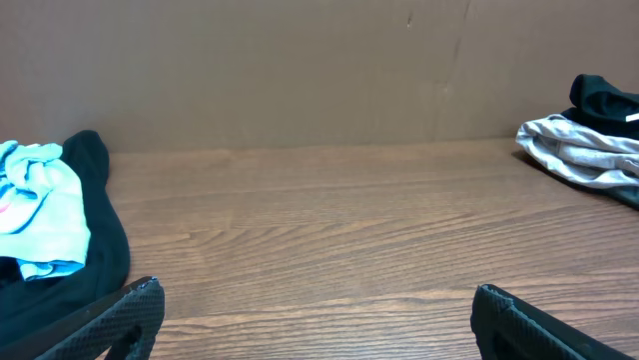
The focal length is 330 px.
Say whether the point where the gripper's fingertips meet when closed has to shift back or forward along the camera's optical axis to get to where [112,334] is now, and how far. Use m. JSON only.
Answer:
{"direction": "back", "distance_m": 0.022}

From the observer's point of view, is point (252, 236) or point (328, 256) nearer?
point (328, 256)

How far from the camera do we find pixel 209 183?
489 mm

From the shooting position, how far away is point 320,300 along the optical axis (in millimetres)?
305

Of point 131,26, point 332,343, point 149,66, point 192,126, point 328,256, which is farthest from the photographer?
point 192,126

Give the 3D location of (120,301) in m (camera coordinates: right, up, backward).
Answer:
(-0.047, -0.029, -0.076)

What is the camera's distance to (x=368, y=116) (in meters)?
0.613

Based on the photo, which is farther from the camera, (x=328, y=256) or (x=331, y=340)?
(x=328, y=256)

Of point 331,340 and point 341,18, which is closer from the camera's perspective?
point 331,340

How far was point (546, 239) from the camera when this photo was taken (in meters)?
0.393

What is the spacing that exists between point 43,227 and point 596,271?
1.926 feet

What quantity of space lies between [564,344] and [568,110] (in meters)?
0.626

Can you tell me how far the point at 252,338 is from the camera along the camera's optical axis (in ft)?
0.885

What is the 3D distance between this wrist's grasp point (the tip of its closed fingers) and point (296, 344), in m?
0.200

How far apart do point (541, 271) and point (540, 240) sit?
60 millimetres

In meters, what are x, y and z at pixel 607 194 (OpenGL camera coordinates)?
(0.437, -0.021, -0.490)

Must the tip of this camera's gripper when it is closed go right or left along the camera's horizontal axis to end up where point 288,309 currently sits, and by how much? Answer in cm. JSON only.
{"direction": "left", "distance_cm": 2.9}

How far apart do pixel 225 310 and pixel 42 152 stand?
421mm

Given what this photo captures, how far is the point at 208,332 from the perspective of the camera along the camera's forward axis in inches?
10.75

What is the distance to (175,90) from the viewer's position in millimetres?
530

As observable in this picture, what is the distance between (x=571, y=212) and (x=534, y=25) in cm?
34.7

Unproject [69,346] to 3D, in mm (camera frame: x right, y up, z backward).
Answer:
(-48, -32, -61)

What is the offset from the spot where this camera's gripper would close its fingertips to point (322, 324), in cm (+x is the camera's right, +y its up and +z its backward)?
(0.3, -9.2, -18.8)

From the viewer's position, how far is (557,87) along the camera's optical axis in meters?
0.654

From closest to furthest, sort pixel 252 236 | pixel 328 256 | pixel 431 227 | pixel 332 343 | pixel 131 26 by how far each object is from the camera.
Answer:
1. pixel 332 343
2. pixel 328 256
3. pixel 252 236
4. pixel 431 227
5. pixel 131 26

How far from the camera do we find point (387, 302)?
30.5cm

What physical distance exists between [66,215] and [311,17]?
0.422 m
